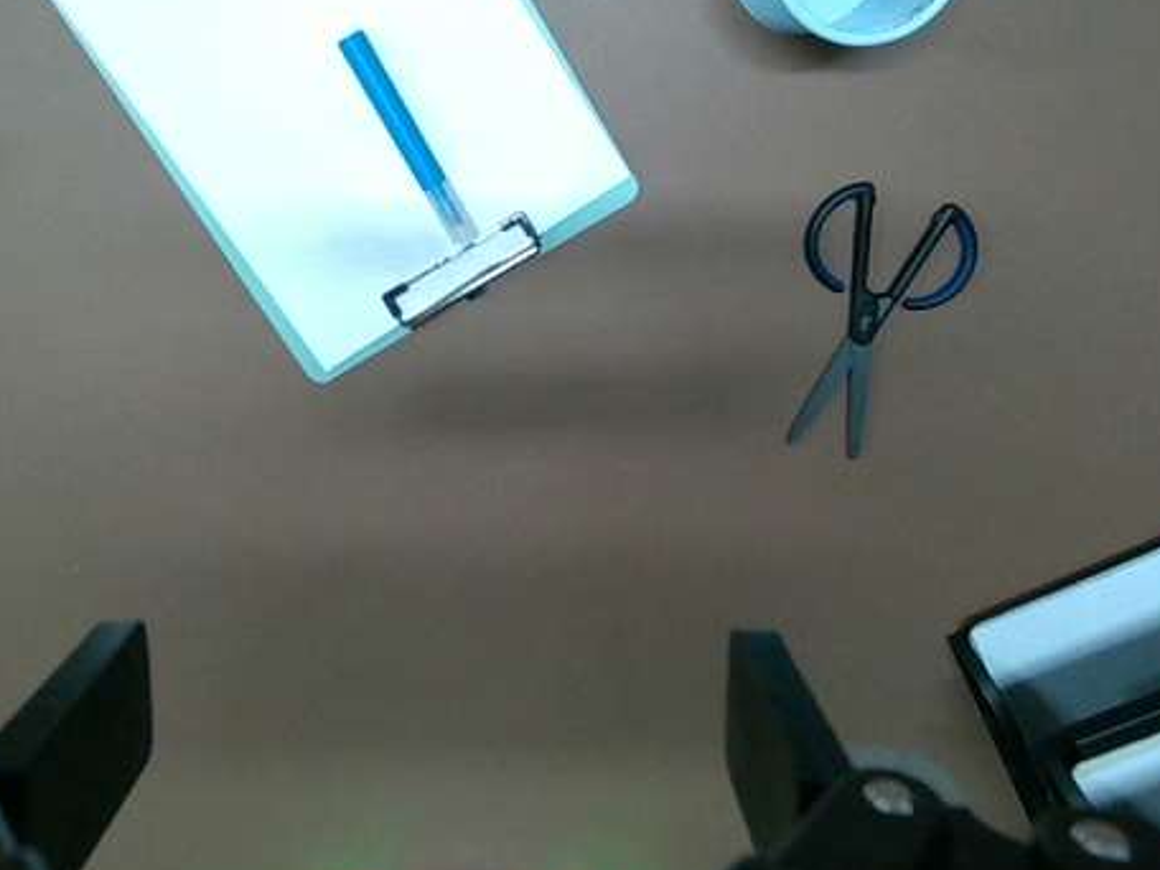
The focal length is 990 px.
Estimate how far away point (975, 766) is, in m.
0.642
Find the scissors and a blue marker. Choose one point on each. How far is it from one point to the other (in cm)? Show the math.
Scissors: pixel (871, 306), depth ~ 56.8 cm
Blue marker: pixel (357, 49), depth ~ 52.3 cm
Difference in the image plane ~ 32.1 cm
Depth difference = 56.8 - 52.3 = 4.5 cm
Distance = sqrt(difference in the image plane**2 + depth difference**2) = sqrt(32.1**2 + 4.5**2) = 32.4 cm
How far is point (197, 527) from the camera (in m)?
0.610
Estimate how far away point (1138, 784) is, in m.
0.501
